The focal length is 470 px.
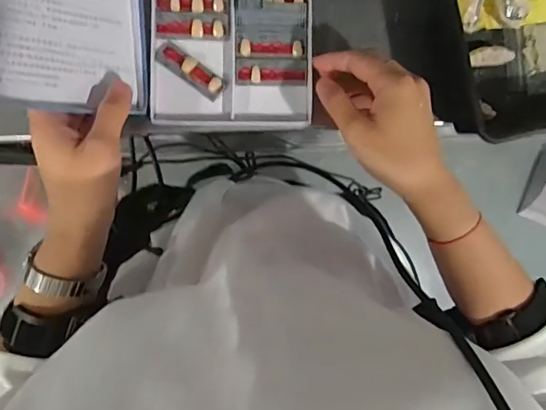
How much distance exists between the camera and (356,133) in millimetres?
343

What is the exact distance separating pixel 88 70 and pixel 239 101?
0.403 feet

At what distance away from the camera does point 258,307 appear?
26.4cm

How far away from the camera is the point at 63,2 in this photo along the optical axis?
1.169ft

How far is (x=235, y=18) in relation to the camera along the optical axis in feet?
1.28

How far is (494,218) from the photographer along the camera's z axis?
1417 mm

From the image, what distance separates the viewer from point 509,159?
1340 millimetres

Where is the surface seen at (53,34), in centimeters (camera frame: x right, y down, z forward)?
(-16.7, -13.1, 35.1)

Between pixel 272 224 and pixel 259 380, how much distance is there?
16.9 cm

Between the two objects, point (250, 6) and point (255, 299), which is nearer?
point (255, 299)

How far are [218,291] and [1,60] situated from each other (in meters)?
0.23

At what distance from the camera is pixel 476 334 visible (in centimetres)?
35.1

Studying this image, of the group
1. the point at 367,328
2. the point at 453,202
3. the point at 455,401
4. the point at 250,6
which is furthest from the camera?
the point at 250,6

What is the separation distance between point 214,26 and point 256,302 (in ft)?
0.81

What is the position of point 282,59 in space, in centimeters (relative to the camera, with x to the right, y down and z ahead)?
(0.9, -12.7, 39.7)

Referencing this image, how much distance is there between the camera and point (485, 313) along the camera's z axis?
13.54 inches

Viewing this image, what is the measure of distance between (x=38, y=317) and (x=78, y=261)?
4.9 centimetres

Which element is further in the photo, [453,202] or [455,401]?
[453,202]

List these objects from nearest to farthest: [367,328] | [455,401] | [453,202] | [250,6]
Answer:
1. [455,401]
2. [367,328]
3. [453,202]
4. [250,6]

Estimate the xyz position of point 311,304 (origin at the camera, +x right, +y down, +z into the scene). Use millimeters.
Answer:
(23, 58, 280)

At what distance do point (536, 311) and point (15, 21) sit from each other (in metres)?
0.43

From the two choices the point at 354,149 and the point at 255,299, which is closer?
the point at 255,299

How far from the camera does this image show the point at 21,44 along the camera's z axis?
0.34 metres
